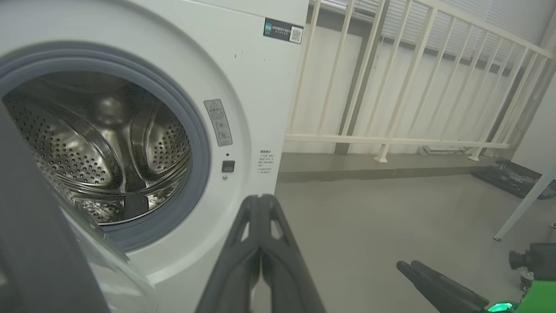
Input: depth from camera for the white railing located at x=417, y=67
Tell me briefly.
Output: The white railing located at x=417, y=67 sits about 169.8 cm away.
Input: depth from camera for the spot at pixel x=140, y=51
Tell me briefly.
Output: The spot at pixel x=140, y=51 sits about 34.9 cm away.
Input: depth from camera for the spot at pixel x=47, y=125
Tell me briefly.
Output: The spot at pixel x=47, y=125 sits about 56.9 cm away.
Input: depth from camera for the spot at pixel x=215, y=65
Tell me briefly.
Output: The spot at pixel x=215, y=65 sits about 39.0 cm away.
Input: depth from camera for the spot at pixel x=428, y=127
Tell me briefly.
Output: The spot at pixel x=428, y=127 sits about 201.1 cm away.
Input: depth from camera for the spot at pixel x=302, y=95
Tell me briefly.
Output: The spot at pixel x=302, y=95 sits about 147.8 cm away.
